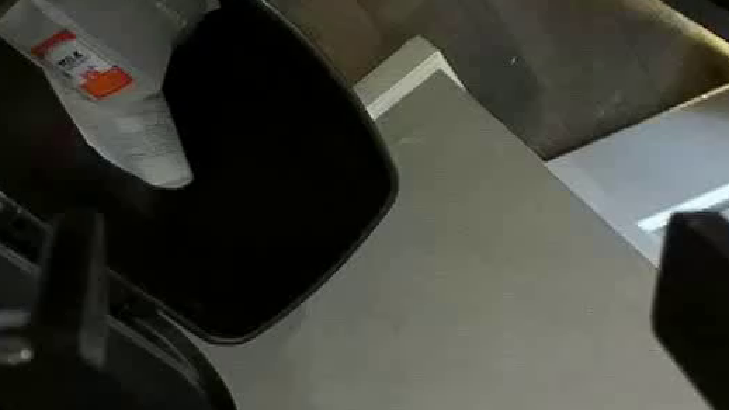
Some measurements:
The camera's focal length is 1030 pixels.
**Let me know the depth of the red label near [118, 75].**
~43.0 in

**What's the depth of point [719, 7] in this frame?**
~49.2 in

**I'd like the distance from the camera to point [568, 97].**
~67.8 in

**delta depth point [597, 187] vs point [360, 405]?**
~22.2 in

**Tell me the distance from the viewpoint to point [575, 292].**
~43.3 in

**Which has more distance from the camera: point [472, 120] or point [583, 239]?**
point [472, 120]

